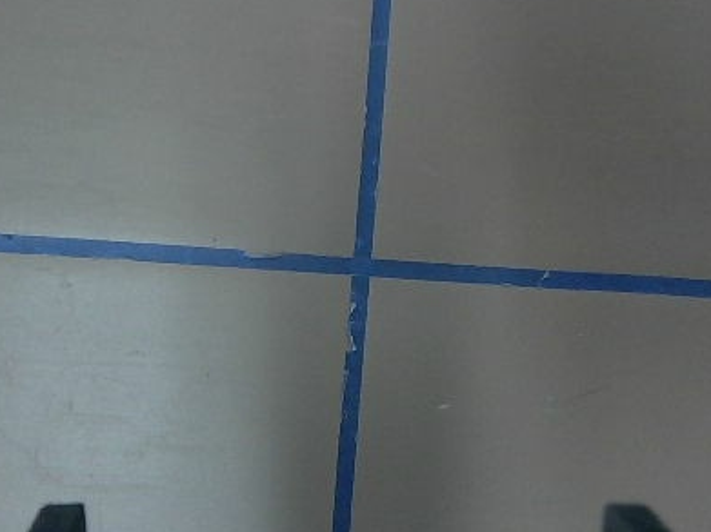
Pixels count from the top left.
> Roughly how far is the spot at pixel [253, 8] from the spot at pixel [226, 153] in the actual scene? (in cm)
7.9
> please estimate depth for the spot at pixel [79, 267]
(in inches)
17.4
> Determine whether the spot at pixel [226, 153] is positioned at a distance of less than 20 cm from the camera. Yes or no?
no
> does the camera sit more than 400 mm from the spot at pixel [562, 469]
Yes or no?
yes
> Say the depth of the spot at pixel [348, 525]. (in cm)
47.7
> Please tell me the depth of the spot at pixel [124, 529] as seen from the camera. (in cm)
46.1
